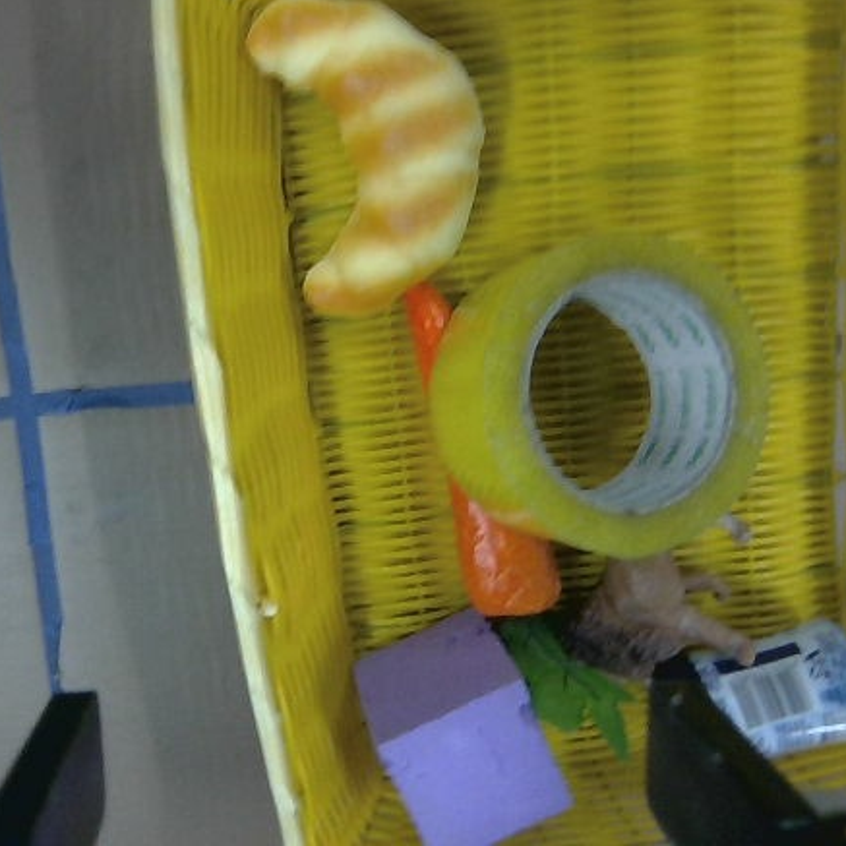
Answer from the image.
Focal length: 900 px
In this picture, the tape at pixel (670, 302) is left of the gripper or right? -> right
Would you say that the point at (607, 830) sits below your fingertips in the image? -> yes
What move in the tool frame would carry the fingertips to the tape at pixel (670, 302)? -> 11.6 cm right, 7.0 cm up, 16.4 cm forward
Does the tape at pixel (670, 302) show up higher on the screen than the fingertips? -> yes
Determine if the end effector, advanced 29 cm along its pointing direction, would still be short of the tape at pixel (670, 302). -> no
